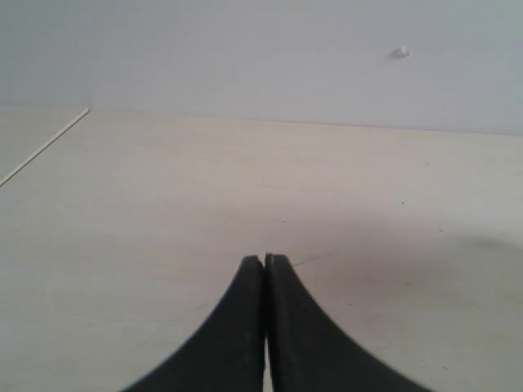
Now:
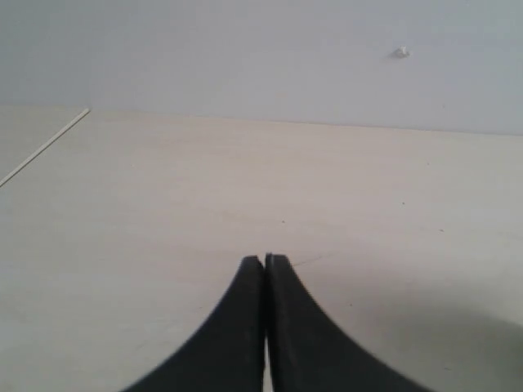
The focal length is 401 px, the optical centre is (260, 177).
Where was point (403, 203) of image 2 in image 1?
[403, 203]
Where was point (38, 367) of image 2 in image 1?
[38, 367]
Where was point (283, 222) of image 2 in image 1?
[283, 222]
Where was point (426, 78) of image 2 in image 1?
[425, 79]
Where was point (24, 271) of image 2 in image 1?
[23, 271]
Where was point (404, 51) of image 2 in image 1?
[404, 51]
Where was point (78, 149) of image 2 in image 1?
[78, 148]
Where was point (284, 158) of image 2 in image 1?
[284, 158]
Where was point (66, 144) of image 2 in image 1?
[65, 144]
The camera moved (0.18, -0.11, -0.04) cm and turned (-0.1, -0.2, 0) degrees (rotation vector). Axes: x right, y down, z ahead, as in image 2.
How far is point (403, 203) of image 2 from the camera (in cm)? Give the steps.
In image 1: (403, 203)
Lens distortion: small
With the camera's turn undone = (403, 203) rotated by (0.1, 0.2, 0) degrees = (405, 202)
Shift in x = 405 − 403 = 2 px, too small to triangulate
Depth by eye ≈ 48.5 cm
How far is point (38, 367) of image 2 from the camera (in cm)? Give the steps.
In image 1: (38, 367)
Lens distortion: small
With the camera's turn undone = (38, 367) rotated by (0.1, 0.2, 0) degrees = (40, 366)
Shift in x = 40 − 38 = 2 px, too small to triangulate
Depth by eye ≈ 29.6 cm
